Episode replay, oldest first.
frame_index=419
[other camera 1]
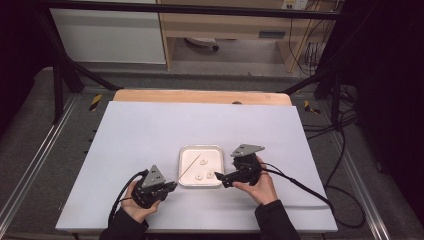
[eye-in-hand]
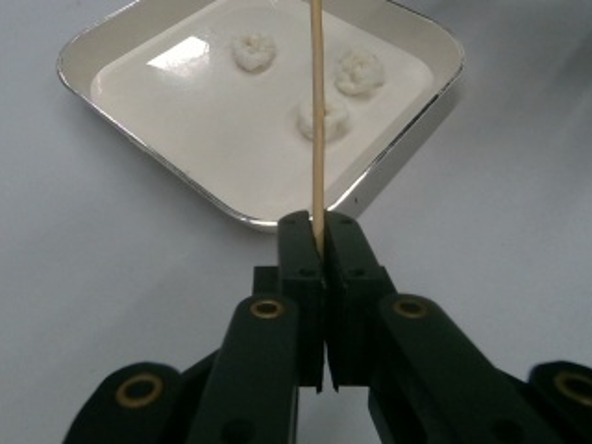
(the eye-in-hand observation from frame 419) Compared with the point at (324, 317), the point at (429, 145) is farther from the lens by 10.1 cm.
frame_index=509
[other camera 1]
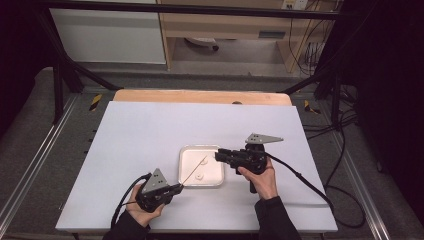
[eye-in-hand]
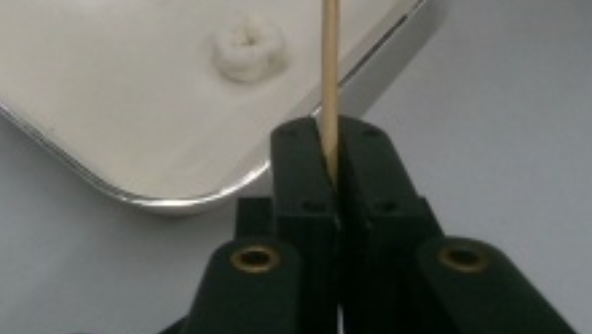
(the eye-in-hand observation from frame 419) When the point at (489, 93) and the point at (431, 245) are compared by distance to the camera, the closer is the point at (431, 245).
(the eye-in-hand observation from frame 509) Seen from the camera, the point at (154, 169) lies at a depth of 16.2 cm.
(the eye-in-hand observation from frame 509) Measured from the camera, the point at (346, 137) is 9.4 cm away.
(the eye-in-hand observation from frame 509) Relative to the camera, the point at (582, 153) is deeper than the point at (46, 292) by 4.2 cm.
